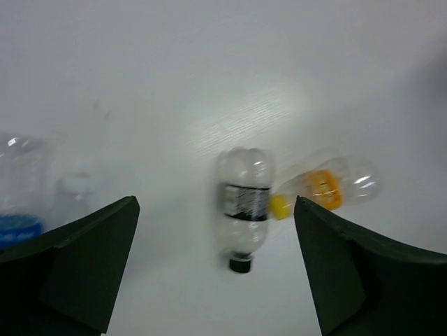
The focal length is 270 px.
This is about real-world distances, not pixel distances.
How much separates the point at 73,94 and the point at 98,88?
0.029 m

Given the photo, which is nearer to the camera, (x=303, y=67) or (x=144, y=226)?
(x=144, y=226)

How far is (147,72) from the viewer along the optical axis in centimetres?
34.3

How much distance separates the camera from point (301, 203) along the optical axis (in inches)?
5.41

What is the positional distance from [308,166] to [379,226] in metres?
0.158

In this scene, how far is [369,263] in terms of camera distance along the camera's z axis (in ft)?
0.238

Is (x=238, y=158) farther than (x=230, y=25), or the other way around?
(x=230, y=25)

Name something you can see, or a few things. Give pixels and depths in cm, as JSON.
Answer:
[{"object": "black-capped bottle", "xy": [242, 206], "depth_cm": 32.1}, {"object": "yellow-orange bottle", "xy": [328, 184], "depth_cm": 34.9}, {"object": "blue-labelled bottle", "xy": [20, 192], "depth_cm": 31.3}]

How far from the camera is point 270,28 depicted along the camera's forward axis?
0.379 meters

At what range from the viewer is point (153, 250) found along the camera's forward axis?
1.146ft

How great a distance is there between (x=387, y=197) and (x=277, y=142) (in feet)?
0.675

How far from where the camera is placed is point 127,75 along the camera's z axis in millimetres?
338

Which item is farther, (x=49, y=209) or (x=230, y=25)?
(x=230, y=25)

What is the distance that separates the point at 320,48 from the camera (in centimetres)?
39.7

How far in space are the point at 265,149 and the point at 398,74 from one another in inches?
10.05

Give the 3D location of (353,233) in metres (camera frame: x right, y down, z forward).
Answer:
(0.042, 0.022, 0.090)

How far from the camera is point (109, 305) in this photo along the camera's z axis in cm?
11.6

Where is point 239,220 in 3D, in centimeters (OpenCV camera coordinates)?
(1.5, 6.2, 32.3)
